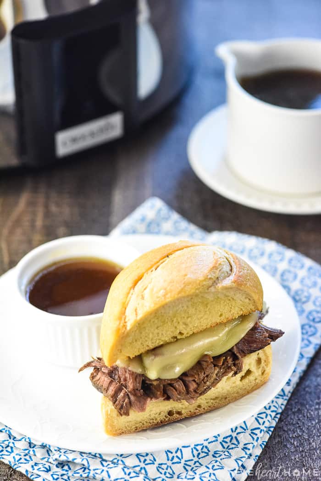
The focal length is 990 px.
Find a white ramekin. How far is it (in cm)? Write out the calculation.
Location: (56, 327)
Opposite edges: (46, 360), (82, 235)
Apparent span = √((82 − 46)² + (360 − 235)²) = 130 px
True span ≈ 7.8 cm
Depth = focal length × true span / apparent span = 990 × 7.8 / 130 = 59.4 cm
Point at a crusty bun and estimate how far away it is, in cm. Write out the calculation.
Location: (201, 404)
Opposite edges: (106, 430), (270, 370)
Apparent span = √((270 − 106)² + (430 − 370)²) = 175 px
True span ≈ 9.9 cm
Depth = focal length × true span / apparent span = 990 × 9.9 / 175 = 56.0 cm
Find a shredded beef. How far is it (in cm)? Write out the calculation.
Location: (182, 385)
Opposite edges: (104, 394), (283, 334)
Apparent span = √((283 − 104)² + (394 − 334)²) = 189 px
True span ≈ 10.5 cm
Depth = focal length × true span / apparent span = 990 × 10.5 / 189 = 55.0 cm
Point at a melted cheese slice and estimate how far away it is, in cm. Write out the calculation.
Location: (190, 349)
Opposite edges: (118, 365), (258, 317)
Apparent span = √((258 − 118)² + (365 − 317)²) = 148 px
True span ≈ 8.1 cm
Depth = focal length × true span / apparent span = 990 × 8.1 / 148 = 54.2 cm
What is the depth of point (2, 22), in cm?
69.0
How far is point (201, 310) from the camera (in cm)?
54.4
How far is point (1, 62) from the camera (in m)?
0.708
